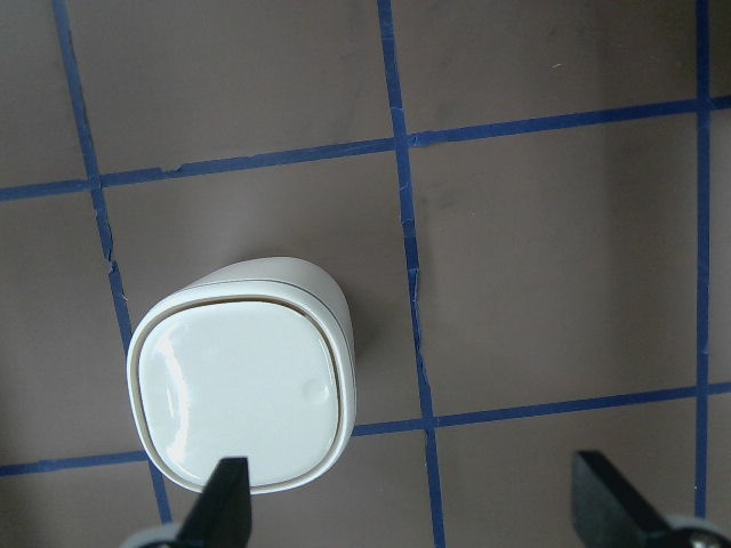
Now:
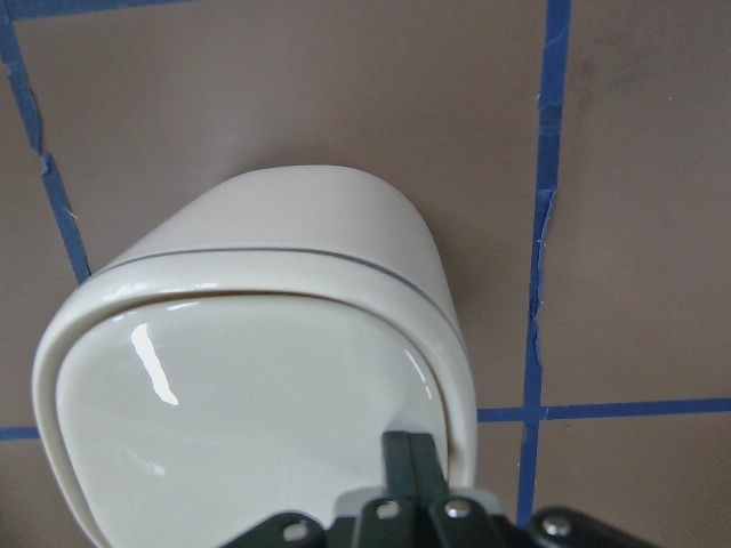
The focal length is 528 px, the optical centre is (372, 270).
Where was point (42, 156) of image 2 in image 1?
[110, 262]
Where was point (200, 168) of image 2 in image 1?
[206, 265]
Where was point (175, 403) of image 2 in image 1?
[201, 358]
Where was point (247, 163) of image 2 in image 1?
[234, 261]
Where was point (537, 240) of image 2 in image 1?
[412, 300]
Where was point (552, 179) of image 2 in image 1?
[415, 262]
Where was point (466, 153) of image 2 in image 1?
[363, 249]
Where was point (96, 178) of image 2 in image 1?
[142, 274]
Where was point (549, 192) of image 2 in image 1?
[415, 270]
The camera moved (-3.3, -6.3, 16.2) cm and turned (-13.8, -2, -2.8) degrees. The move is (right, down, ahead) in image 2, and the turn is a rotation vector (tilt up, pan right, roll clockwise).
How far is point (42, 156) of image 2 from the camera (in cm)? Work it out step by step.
Same point in image 1: (110, 262)
Lens distortion: small
With the camera's turn undone = (110, 262) rotated by (13.8, 2, 2.8) degrees = (128, 120)
Shift in x = 128 - 42 = 86 px
Pixels from centre = 128 - 372 = -244 px
Depth = (focal length * move right - pixels from centre * move ahead) / shift = (528 * (-3.3) - (-244) * 16.2) / 86 = (-1742.4 - (-3952.8)) / 86 = 2210.4 / 86 = 25.7 cm
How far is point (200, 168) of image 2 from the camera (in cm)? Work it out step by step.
Same point in image 1: (206, 265)
Lens distortion: small
With the camera's turn undone = (206, 265) rotated by (13.8, 2, 2.8) degrees = (225, 128)
Shift in y = 128 - 168 = -40 px
Pixels from centre = 128 - 270 = -142 px
Depth = (focal length * move down - pixels from centre * move ahead) / shift = (528 * (-6.3) - (-142) * 16.2) / (-40) = (-3326.4 - (-2300.4)) / (-40) = -1026 / (-40) = 25.6 cm
